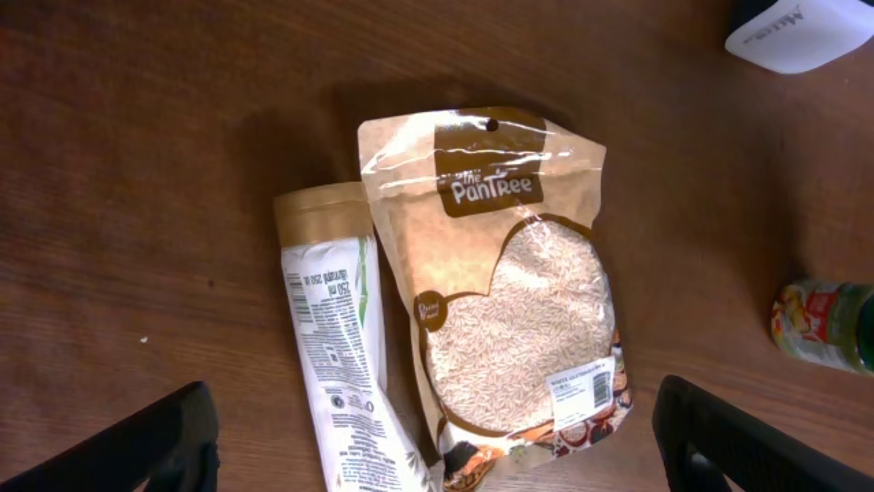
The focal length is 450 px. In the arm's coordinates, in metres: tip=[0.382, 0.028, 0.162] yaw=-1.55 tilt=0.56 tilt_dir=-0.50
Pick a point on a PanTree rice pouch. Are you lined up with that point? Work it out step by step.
PanTree rice pouch: pixel (481, 176)
Going straight down, the gripper lands at: (360, 322)
Offset right in the picture ≈ 0.078 m
Offset up in the picture ≈ 0.080 m
Picture right, in the arm's axes = (cos(yaw), sin(yaw)) = (cos(-1.55), sin(-1.55)) = (0.021, -1.000)
Picture up, in the arm's axes = (-sin(yaw), cos(yaw)) = (1.000, 0.021)
Move = offset right × picture right + offset up × picture up = 0.078 × (0.021, -1.000) + 0.080 × (1.000, 0.021) = (0.082, -0.076) m
Target = tip + move = (0.382, 0.028) + (0.082, -0.076) = (0.464, -0.048) m
Length of the move = √(0.082² + (-0.076)²) = 0.112 m
Lined up (within 0.02 m)? 0.112 ≥ 0.02, so no
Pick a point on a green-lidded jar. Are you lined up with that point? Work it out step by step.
Green-lidded jar: pixel (824, 312)
Going straight down, the gripper lands at: (360, 322)
Offset right in the picture ≈ 0.341 m
Offset up in the picture ≈ -0.007 m (measured parallel to the ground, though from here the point appears above the landing spot)
Picture right, in the arm's axes = (cos(yaw), sin(yaw)) = (cos(-1.55), sin(-1.55)) = (0.021, -1.000)
Picture up, in the arm's axes = (-sin(yaw), cos(yaw)) = (1.000, 0.021)
Move = offset right × picture right + offset up × picture up = 0.341 × (0.021, -1.000) + (-0.007) × (1.000, 0.021) = (0.000, -0.341) m
Target = tip + move = (0.382, 0.028) + (0.000, -0.341) = (0.382, -0.313) m
Length of the move = √(0.000² + (-0.341)²) = 0.341 m
Lined up (within 0.02 m)? 0.341 ≥ 0.02, so no
